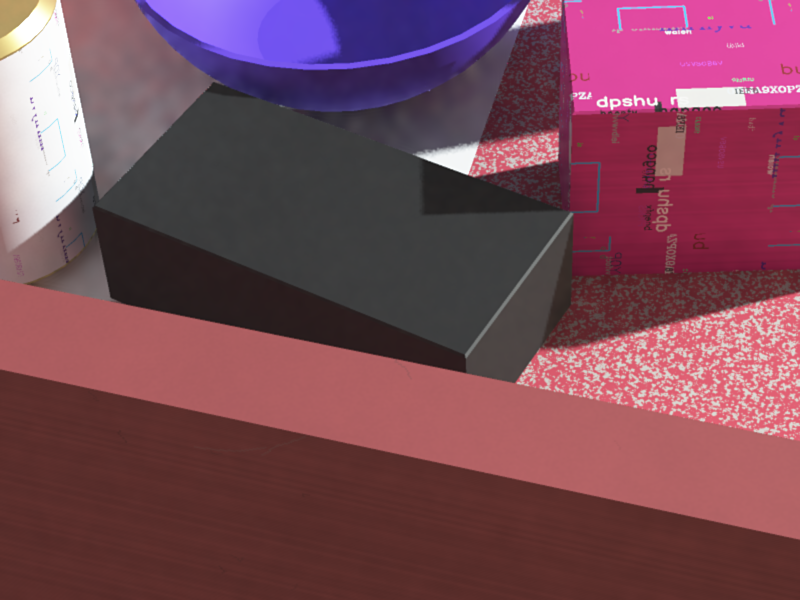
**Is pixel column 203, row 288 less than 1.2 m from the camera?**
yes

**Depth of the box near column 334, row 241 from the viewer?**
0.700 m

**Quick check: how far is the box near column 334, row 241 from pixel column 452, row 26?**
0.173 m

